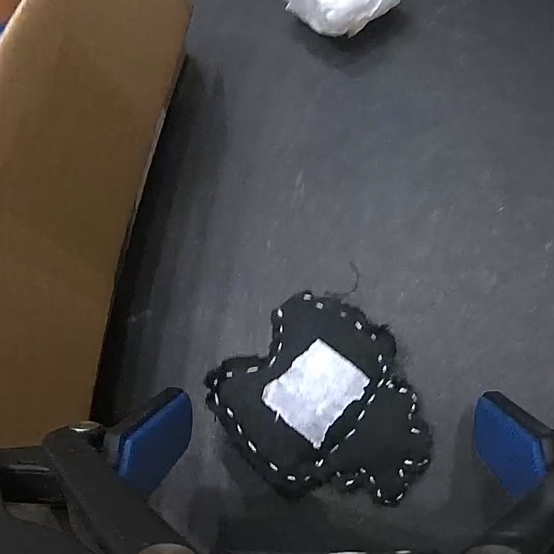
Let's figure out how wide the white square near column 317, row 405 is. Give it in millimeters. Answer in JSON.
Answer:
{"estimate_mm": 25}
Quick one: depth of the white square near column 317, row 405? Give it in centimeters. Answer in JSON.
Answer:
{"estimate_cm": 15.3}
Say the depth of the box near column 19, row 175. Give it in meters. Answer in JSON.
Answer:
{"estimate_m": 0.132}
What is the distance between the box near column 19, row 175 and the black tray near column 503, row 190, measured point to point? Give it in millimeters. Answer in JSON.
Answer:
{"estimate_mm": 155}
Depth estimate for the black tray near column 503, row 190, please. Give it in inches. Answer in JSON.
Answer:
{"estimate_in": 7.4}
